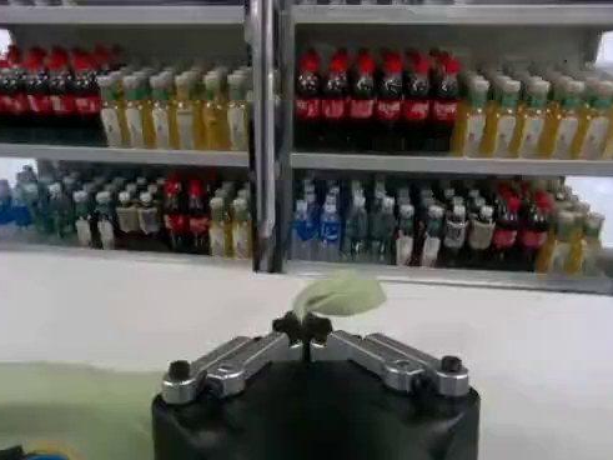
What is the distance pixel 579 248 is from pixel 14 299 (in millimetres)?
1309

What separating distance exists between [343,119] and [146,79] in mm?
555

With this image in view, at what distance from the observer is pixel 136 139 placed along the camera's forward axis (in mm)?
1150

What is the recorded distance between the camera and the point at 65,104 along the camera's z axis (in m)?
1.123

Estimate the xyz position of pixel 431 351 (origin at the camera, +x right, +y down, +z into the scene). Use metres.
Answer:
(0.110, 0.108, 0.368)

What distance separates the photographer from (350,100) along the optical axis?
1.085m

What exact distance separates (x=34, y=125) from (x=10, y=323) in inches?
39.86

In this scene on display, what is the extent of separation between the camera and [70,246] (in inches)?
50.28

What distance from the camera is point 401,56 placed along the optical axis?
1214mm

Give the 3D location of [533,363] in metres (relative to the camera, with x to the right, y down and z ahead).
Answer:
(0.196, 0.115, 0.360)

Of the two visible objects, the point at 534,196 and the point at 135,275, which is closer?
the point at 135,275

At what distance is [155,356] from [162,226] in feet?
3.185

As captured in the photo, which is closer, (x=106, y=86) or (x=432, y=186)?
(x=106, y=86)

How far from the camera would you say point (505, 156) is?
1.106 meters

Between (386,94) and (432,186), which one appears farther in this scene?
(432,186)

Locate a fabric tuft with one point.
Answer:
(340,296)

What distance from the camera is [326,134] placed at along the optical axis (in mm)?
1132

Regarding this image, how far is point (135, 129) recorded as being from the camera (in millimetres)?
1139
